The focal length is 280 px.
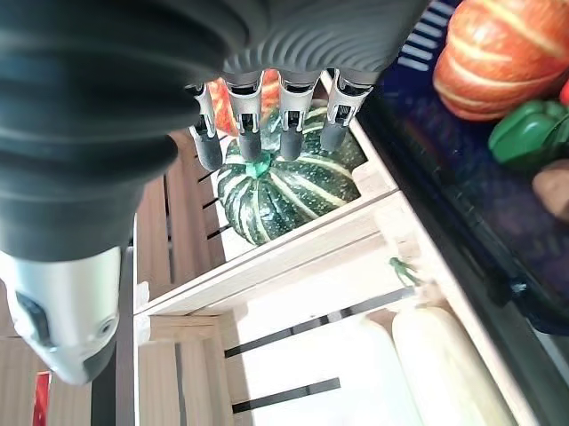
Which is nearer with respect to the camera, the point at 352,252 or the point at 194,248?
the point at 352,252

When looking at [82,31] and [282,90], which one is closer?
[82,31]

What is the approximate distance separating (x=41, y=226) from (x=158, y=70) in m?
0.042

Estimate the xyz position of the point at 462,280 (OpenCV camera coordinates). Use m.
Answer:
(0.182, 0.051, 0.270)

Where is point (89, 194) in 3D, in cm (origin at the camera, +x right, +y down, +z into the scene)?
(-3.9, -0.7, 6.1)

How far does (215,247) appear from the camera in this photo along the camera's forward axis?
0.539m

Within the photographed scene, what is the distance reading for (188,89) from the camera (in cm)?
7.1

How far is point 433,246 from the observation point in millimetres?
280

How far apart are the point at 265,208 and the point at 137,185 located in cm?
29.7

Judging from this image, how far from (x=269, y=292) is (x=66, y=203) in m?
0.429

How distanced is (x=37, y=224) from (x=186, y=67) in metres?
0.047

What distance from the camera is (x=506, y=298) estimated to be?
10.45 inches

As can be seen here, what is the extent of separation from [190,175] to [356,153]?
0.394m

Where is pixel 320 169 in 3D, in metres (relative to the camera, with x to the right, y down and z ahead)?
(0.061, -0.070, 0.344)

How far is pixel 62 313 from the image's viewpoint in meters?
0.075

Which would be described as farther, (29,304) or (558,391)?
(558,391)

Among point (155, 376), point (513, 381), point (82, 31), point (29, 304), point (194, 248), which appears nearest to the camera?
point (82, 31)

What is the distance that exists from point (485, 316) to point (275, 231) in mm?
226

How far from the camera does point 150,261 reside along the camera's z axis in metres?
0.458

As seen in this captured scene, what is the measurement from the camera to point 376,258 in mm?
410

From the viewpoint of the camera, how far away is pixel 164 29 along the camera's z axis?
0.053 metres

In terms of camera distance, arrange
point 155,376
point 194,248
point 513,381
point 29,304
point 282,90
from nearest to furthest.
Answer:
point 29,304, point 282,90, point 513,381, point 155,376, point 194,248

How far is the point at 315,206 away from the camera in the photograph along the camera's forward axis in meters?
0.337
